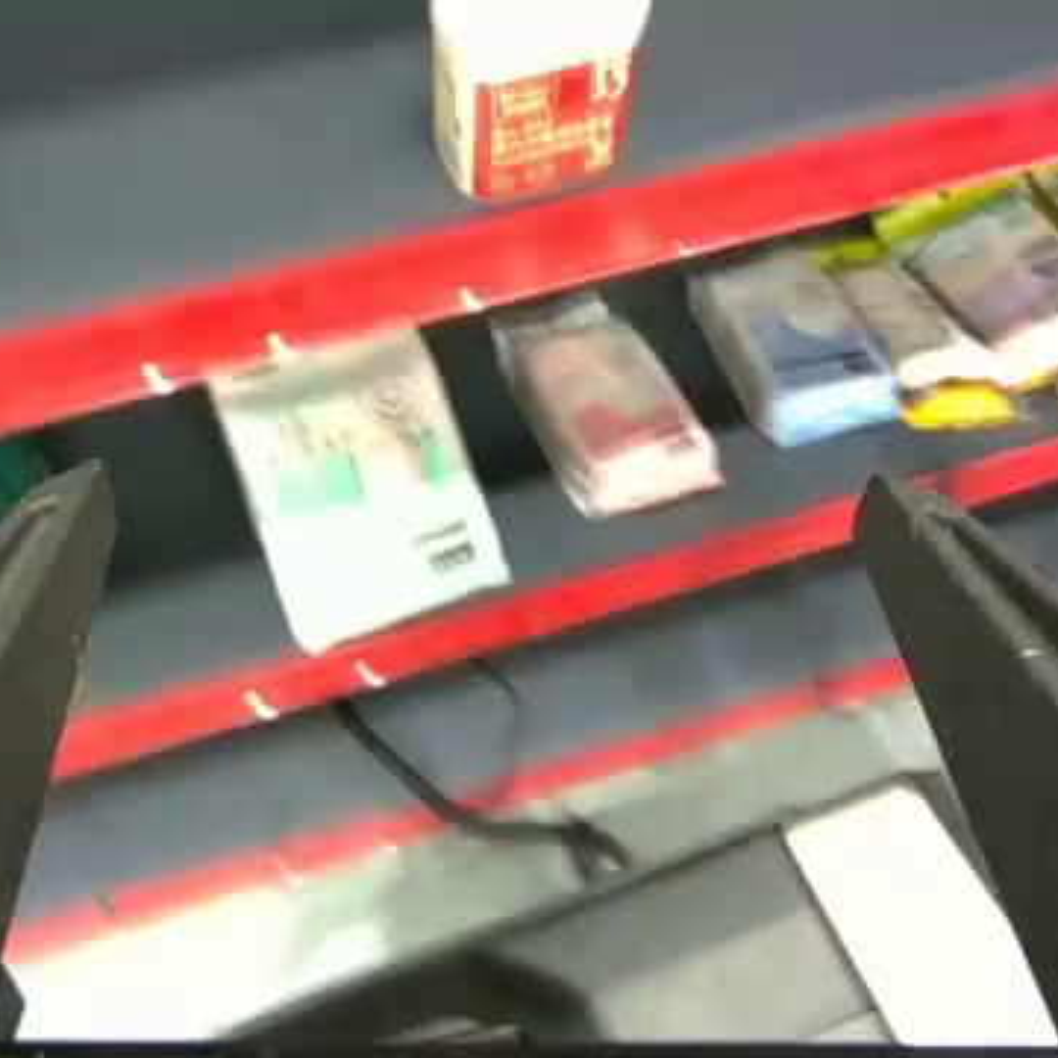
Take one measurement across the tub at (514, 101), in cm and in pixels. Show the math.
Physical size ≈ 8.5 cm
Endpoints: (433, 101), (630, 101)
Size in the image = 630 - 433 = 197 px
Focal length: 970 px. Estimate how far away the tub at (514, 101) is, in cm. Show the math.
Distance from the camera = focal length * physical size / size in the image = 970 * 8.5 / 197 = 41.9 cm
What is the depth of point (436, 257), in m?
0.435
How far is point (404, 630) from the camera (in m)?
0.751
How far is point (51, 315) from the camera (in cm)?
40.8
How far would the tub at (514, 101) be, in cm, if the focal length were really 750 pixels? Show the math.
Distance from the camera = focal length * physical size / size in the image = 750 * 8.5 / 197 = 32.4 cm
